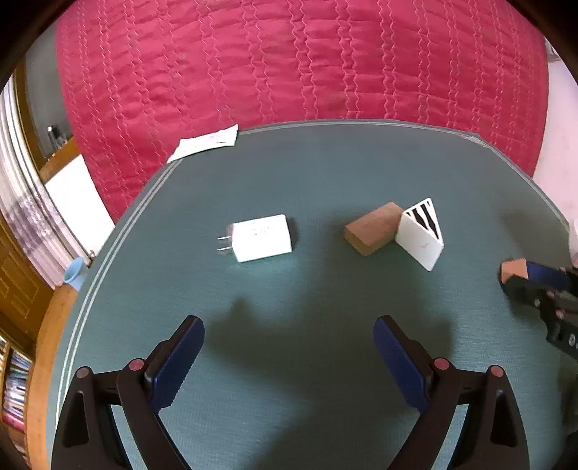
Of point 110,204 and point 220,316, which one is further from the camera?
point 110,204

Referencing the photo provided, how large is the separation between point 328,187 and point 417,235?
4.73 inches

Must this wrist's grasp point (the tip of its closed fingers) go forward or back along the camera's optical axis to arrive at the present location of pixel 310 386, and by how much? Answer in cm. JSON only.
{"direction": "back", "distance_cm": 2.0}

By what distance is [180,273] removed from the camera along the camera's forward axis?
0.590 ft

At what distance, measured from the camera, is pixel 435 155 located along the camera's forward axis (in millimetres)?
285

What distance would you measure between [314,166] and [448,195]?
0.573 feet

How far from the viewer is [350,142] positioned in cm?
32.3

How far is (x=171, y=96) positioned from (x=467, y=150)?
67.5cm

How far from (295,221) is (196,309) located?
11.6 cm

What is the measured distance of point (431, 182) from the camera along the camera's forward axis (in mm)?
232

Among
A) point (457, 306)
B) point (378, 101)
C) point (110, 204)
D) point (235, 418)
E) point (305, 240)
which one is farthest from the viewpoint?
point (110, 204)

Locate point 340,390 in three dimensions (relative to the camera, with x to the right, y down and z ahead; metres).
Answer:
(0.028, 0.077, 0.107)

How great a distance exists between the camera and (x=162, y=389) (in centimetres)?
6.0

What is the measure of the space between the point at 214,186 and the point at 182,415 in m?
0.258

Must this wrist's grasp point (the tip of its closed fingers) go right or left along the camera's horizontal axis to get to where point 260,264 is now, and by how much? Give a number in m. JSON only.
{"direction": "left", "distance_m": 0.024}

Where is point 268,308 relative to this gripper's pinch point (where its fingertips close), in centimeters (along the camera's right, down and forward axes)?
(-1.5, 0.2, 1.8)

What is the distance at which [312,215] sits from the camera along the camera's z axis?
20.8 cm

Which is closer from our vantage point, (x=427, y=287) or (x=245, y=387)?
(x=245, y=387)

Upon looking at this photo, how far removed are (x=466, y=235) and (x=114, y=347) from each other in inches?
13.25

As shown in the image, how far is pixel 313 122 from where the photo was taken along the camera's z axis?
0.418 meters

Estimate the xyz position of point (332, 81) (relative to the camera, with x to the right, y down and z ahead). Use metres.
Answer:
(0.095, -0.389, 0.387)

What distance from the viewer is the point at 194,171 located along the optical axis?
0.319 m

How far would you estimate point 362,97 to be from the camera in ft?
1.341

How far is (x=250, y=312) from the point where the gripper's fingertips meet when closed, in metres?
0.033

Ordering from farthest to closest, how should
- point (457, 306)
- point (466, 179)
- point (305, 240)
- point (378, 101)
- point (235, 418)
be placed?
point (378, 101)
point (466, 179)
point (305, 240)
point (457, 306)
point (235, 418)

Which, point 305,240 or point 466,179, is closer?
point 305,240

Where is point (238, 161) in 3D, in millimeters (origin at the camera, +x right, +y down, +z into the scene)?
(-80, -142, 315)
